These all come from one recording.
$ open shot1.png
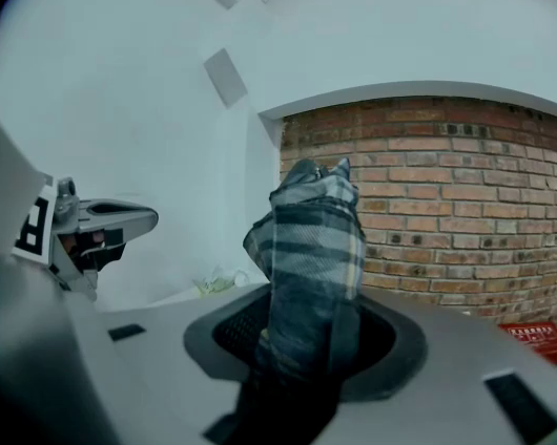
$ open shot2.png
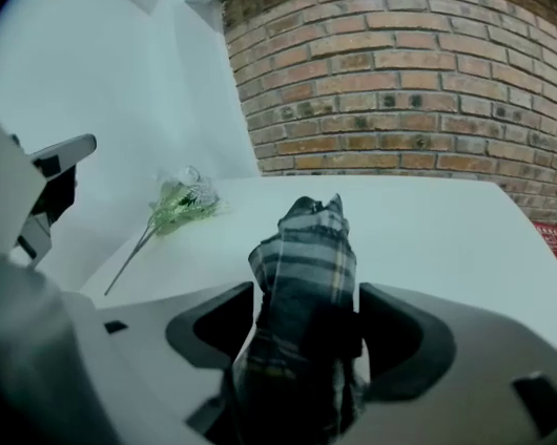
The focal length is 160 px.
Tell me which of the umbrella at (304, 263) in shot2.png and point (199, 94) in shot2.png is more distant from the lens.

point (199, 94) in shot2.png

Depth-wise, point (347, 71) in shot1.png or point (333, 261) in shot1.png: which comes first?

point (333, 261) in shot1.png

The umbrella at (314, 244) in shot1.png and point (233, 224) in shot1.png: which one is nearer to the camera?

the umbrella at (314, 244) in shot1.png

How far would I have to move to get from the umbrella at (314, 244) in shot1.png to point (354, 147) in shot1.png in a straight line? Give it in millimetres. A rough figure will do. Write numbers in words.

six hundred ten millimetres

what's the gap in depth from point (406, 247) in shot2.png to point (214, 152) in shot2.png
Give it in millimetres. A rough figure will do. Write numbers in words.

three hundred fifty-four millimetres

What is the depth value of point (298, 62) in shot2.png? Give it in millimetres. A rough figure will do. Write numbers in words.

three hundred forty-one millimetres

